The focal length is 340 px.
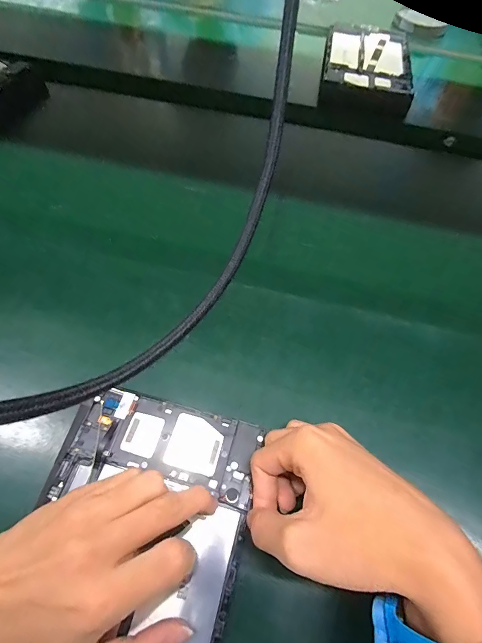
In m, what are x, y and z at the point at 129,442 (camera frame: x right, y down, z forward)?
(-0.094, 0.101, 0.288)

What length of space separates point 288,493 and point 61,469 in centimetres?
17.8

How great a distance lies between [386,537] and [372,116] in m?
0.632

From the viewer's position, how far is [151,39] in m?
0.994

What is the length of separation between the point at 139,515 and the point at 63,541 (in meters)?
0.042

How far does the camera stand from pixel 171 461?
282 millimetres

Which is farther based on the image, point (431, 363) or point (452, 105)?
point (452, 105)

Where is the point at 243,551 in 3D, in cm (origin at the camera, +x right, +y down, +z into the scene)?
(0.2, 17.6, 26.4)

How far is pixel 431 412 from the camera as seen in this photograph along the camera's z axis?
32.8cm

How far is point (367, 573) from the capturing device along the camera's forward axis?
0.181 m

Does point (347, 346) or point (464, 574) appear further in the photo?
point (347, 346)

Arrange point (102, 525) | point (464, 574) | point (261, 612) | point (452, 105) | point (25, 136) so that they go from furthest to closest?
point (452, 105)
point (25, 136)
point (261, 612)
point (102, 525)
point (464, 574)

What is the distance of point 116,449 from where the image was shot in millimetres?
284

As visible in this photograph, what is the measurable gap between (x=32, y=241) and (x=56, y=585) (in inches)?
14.48

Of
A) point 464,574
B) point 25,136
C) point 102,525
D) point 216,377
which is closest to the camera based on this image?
point 464,574

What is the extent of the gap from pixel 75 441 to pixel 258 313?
0.676 ft

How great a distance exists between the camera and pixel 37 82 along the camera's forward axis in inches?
21.68

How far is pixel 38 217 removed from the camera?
1.410 feet

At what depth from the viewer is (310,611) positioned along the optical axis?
0.249 metres

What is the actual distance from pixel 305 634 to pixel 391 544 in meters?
0.127

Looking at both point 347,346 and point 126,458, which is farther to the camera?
point 347,346

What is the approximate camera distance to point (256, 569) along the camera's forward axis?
0.852 feet

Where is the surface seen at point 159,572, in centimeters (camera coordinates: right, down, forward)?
(-4.4, 13.7, 18.8)
